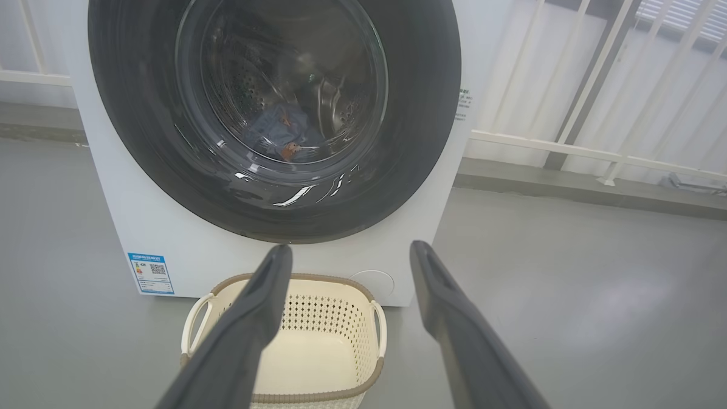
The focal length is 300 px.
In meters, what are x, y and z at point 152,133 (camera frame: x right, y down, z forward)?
(-0.290, -0.098, 0.396)

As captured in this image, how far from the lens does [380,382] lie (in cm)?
54.6

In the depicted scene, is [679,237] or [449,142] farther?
[679,237]

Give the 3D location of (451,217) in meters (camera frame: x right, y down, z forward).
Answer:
(0.326, 0.050, 1.101)

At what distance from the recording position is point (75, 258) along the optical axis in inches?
26.63

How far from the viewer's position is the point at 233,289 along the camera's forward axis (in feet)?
1.703

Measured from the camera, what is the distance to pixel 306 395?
0.365 m

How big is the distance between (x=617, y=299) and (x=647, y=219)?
79.4cm

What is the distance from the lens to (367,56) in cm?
40.6

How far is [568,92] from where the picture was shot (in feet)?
4.453

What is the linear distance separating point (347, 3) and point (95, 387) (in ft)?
2.307

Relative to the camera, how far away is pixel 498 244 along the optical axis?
996 millimetres

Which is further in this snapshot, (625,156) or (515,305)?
(625,156)

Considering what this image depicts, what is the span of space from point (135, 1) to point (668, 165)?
2009 millimetres

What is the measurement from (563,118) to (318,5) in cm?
147.4

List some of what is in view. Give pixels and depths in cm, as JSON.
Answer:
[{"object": "white railing", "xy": [602, 150], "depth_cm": 142.4}]

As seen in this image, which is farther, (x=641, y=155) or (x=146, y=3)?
(x=641, y=155)

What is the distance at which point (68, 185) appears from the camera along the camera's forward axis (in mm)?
907
